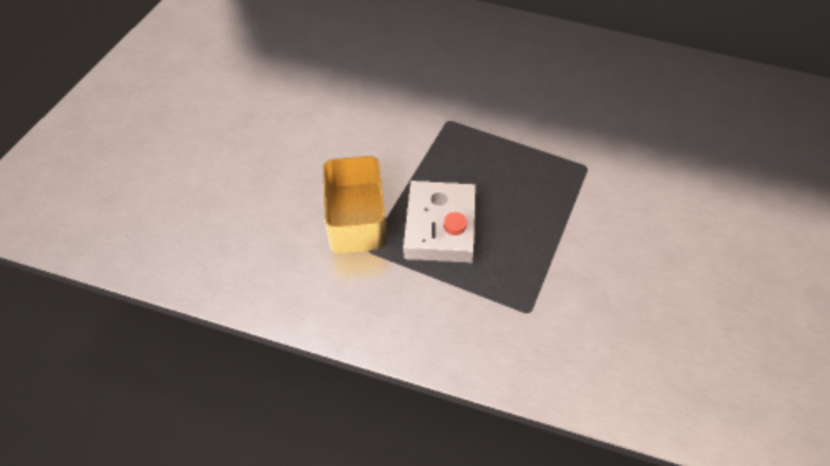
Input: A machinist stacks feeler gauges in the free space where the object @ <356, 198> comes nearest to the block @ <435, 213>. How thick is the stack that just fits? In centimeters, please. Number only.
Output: 3
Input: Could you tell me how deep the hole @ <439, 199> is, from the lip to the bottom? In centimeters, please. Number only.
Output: 2
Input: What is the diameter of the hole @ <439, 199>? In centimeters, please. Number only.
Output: 3
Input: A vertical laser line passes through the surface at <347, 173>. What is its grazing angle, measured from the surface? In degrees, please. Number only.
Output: 0
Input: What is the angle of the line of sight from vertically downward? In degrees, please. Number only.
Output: 35
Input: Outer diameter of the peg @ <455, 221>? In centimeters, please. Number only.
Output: 4
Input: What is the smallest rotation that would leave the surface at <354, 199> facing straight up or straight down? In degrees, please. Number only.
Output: 0
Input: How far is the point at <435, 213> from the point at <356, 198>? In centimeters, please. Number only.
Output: 16
